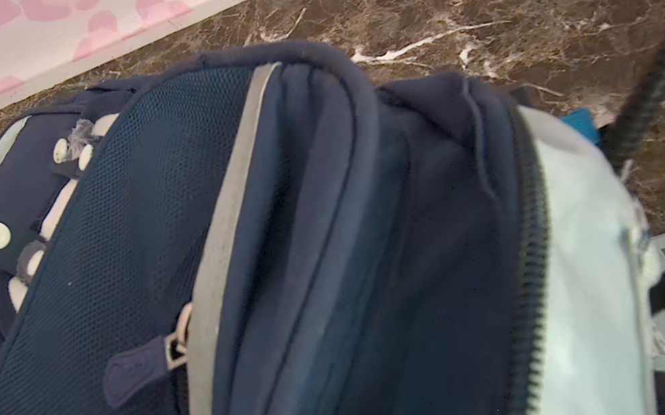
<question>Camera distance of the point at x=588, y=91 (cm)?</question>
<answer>46.7</answer>
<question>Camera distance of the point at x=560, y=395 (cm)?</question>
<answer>7.8</answer>
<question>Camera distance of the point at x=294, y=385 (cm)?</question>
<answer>8.2</answer>
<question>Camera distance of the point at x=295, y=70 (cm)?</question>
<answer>12.1</answer>
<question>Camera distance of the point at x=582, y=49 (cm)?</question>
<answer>49.0</answer>
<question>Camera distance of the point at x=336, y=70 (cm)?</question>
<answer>10.8</answer>
